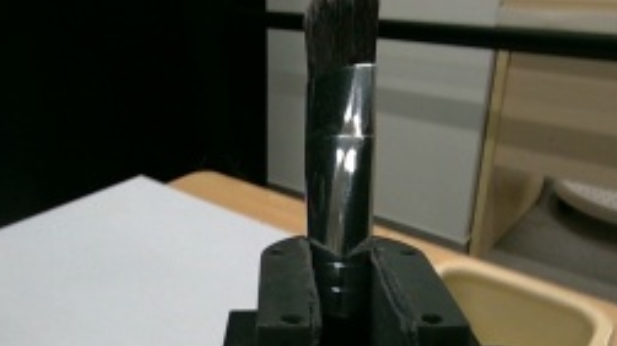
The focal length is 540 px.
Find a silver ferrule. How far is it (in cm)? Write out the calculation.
Pixel: (340, 92)
Edge pixels: (337, 312), (341, 69)
Apparent size = √((341 − 337)² + (312 − 69)²) = 243 px
Physical size ≈ 3.8 cm
Distance from the camera = focal length × physical size ÷ apparent size = 540 × 3.8 ÷ 243 = 8.4 cm
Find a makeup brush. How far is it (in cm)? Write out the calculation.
Pixel: (340, 20)
Edge pixels: (306, 136), (372, 136)
Apparent size = 372 − 306 = 66 px
Physical size ≈ 1.0 cm
Distance from the camera = focal length × physical size ÷ apparent size = 540 × 1.0 ÷ 66 = 8.2 cm
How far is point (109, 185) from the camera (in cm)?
159.6
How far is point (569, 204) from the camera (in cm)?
193.2
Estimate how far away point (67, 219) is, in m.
0.558
